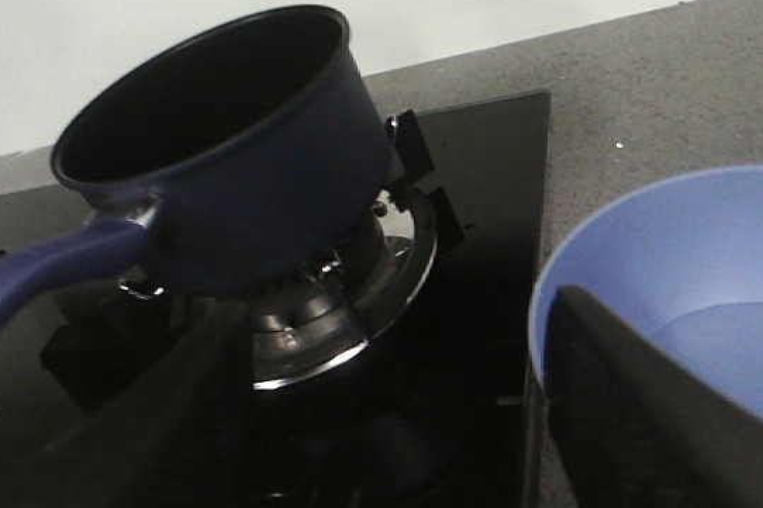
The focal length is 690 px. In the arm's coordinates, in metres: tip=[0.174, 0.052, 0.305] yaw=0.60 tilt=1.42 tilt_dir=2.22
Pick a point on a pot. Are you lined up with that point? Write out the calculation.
Pot: pixel (270, 186)
Where the gripper would land, going straight down: below the image
Offset right in the image: about -0.084 m
Offset up in the image: about 0.187 m
Image right, in the arm's axes = (cos(yaw), sin(yaw)) = (cos(0.60), sin(0.60)) = (0.825, 0.565)
Image up, in the arm's axes = (-sin(yaw), cos(yaw)) = (-0.565, 0.825)
Move = offset right * image right + offset up * image up = -0.084 * (0.825, 0.565) + 0.187 * (-0.565, 0.825) = (-0.175, 0.107) m
Target = tip + move = (0.174, 0.052) + (-0.175, 0.107) = (-0.001, 0.159) m
Length of the move = sqrt((-0.175)^2 + 0.107^2) = 0.205 m
Lined up (within 0.02 m)? 0.205 >= 0.02, so no
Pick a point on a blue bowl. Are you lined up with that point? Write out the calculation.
Blue bowl: pixel (677, 186)
Where the gripper would land, going straight down: below the image
Offset right in the image: about 0.089 m
Offset up in the image: about 0.165 m
Image right, in the arm's axes = (cos(yaw), sin(yaw)) = (cos(0.60), sin(0.60)) = (0.825, 0.565)
Image up, in the arm's axes = (-sin(yaw), cos(yaw)) = (-0.565, 0.825)
Move = offset right * image right + offset up * image up = 0.089 * (0.825, 0.565) + 0.165 * (-0.565, 0.825) = (-0.020, 0.186) m
Target = tip + move = (0.174, 0.052) + (-0.020, 0.186) = (0.154, 0.238) m
Length of the move = sqrt((-0.020)^2 + 0.186^2) = 0.187 m
Lined up (within 0.02 m)? 0.187 >= 0.02, so no
